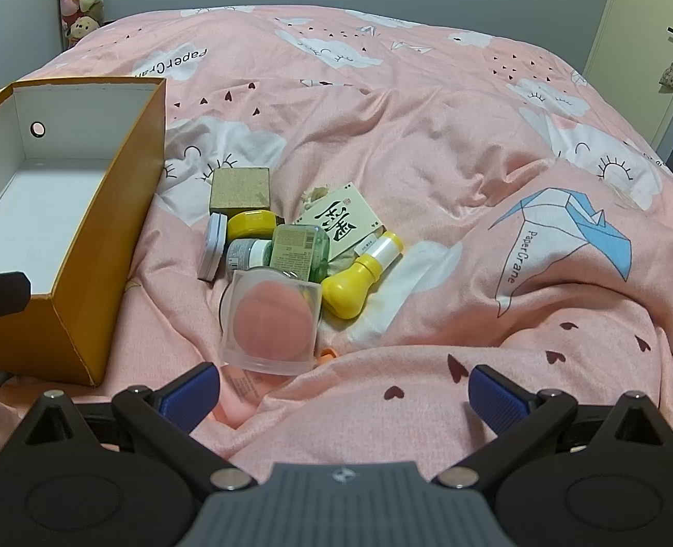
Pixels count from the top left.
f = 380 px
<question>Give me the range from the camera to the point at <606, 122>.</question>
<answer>approx. 71.9 centimetres</answer>
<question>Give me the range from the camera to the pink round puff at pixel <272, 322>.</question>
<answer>approx. 24.0 centimetres</answer>
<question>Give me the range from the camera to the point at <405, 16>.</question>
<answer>approx. 182.5 centimetres</answer>
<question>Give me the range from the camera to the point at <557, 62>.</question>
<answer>approx. 91.7 centimetres</answer>
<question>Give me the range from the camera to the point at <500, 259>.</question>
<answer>approx. 23.9 centimetres</answer>
